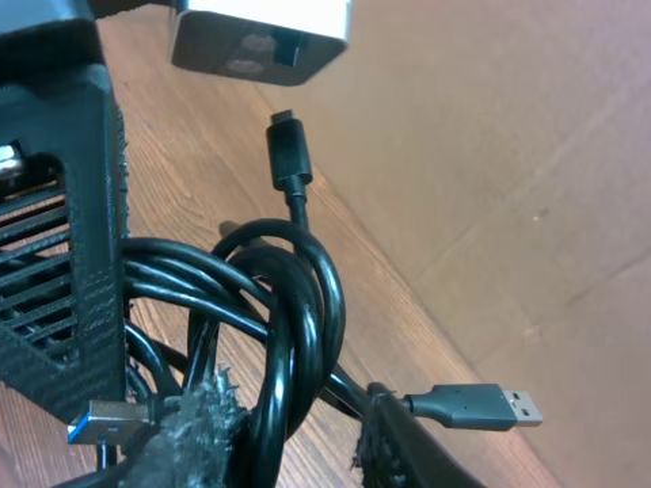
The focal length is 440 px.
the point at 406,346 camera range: 24.7 in
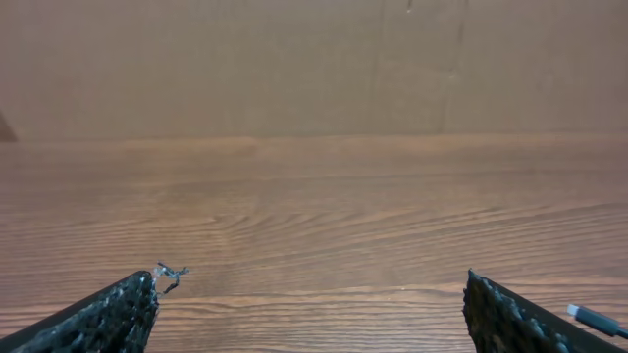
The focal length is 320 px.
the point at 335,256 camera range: 13.4 in
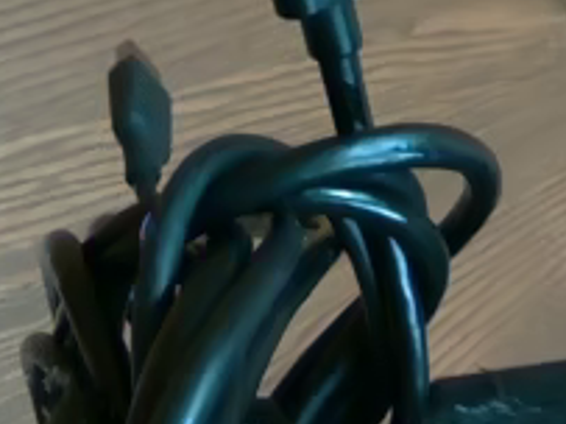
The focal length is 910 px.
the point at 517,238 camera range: 30.3 in
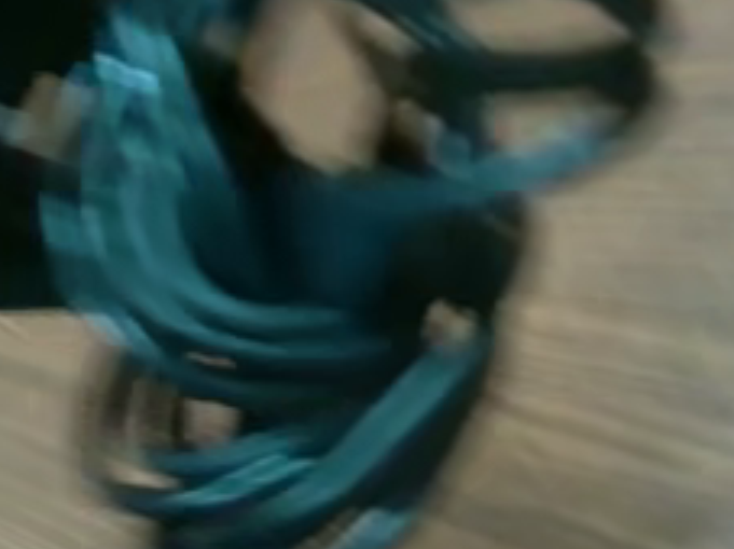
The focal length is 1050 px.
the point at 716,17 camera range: 16.2 in
